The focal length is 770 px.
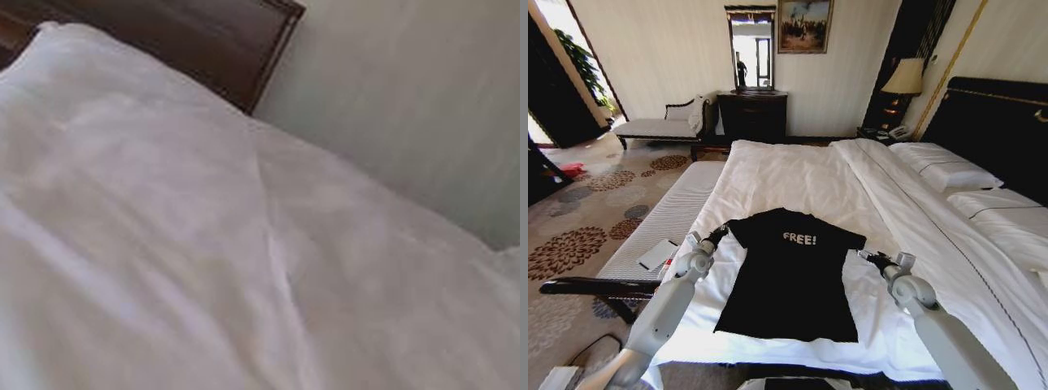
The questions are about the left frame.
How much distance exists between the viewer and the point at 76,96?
0.90 meters

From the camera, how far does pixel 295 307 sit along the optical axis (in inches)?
21.07

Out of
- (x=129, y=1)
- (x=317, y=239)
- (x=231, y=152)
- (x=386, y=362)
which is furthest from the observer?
(x=129, y=1)

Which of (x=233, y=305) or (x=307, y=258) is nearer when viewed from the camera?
(x=233, y=305)

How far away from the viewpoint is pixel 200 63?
113.01 inches

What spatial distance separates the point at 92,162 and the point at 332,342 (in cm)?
29.1

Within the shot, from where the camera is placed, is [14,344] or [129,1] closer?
[14,344]

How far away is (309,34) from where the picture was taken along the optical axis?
3.35 metres

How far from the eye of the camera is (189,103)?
1111 mm

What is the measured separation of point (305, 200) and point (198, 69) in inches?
80.77

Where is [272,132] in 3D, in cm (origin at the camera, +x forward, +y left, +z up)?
(127.6, -2.0, 10.0)

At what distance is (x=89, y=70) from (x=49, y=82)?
0.16m

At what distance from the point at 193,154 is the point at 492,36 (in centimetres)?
287.3

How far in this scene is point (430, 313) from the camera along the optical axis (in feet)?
2.38

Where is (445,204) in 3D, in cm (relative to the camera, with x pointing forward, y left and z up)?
(361.0, -86.1, -5.1)

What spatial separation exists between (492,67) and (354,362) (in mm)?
3171

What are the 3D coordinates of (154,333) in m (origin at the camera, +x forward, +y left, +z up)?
(0.409, 0.057, -0.075)

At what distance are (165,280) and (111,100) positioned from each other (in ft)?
1.66

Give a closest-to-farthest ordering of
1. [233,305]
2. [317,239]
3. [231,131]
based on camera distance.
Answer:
[233,305] < [317,239] < [231,131]

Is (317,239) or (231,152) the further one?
(231,152)

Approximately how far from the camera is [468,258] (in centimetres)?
112.9

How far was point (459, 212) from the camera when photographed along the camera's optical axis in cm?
362.3

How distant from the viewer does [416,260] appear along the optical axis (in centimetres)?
90.2
